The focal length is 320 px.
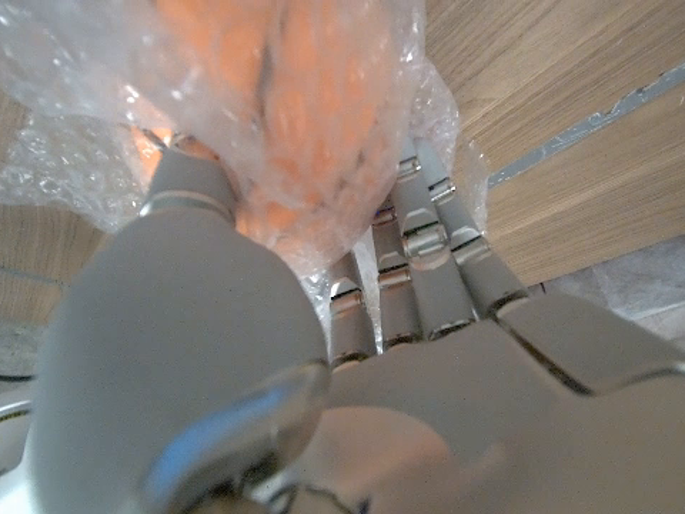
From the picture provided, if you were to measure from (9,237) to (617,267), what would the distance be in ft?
2.61

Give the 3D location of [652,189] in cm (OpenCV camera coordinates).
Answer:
(32.9, -6.6, 31.8)

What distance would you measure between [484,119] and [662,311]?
345 mm

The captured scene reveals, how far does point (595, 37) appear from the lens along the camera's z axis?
0.678 ft

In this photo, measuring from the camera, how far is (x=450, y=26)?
0.21m

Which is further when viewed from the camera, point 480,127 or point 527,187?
point 527,187

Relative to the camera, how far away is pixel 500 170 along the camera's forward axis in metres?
0.30

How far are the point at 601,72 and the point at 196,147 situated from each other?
11.12 inches

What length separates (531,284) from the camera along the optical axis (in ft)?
1.65

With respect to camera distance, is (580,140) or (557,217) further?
(557,217)

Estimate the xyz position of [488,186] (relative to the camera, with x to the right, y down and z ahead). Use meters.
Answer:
(0.152, -0.067, 0.322)

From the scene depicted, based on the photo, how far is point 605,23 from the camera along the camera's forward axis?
7.85 inches

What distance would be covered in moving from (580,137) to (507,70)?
0.10 metres

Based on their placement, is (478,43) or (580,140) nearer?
(478,43)

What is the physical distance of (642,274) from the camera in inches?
15.77

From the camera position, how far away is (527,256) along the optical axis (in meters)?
0.43

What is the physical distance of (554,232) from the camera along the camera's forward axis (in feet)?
1.26
